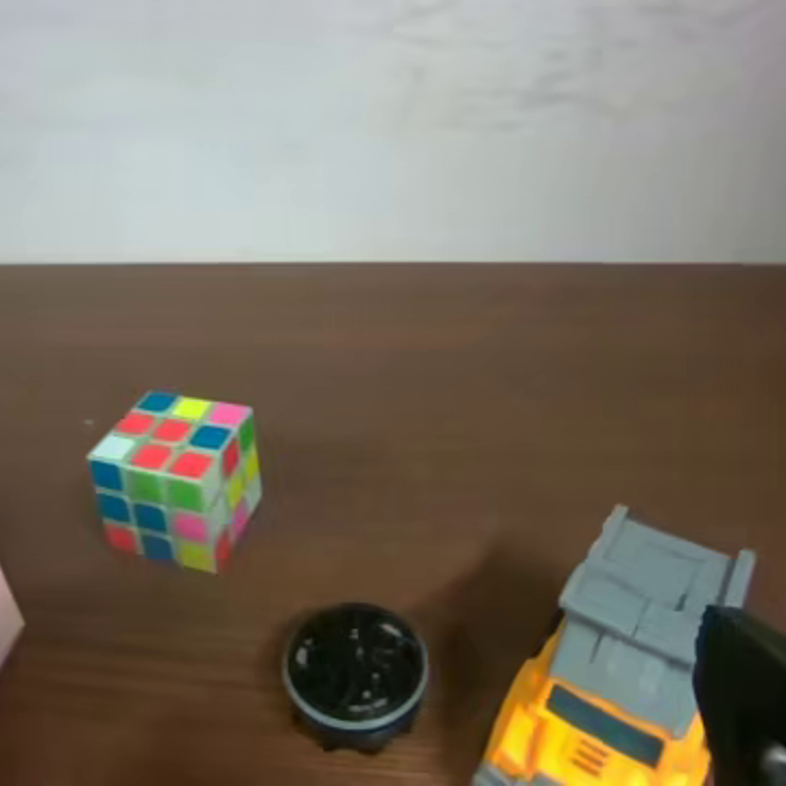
Is the gap between the fingertips and the colour cube @ <175, 459> smaller than 40 centimeters? True or false? -> true
camera image wise should i go up or down to be aiming at the toy truck @ <597, 723> -> down
Before grasping the toy truck @ <597, 723>, should you move the gripper right? True or false? -> true
Determine the axial distance between the fingertips and the toy truck @ <597, 723>. (Unit: cm) Round it. -> ~7 centimeters
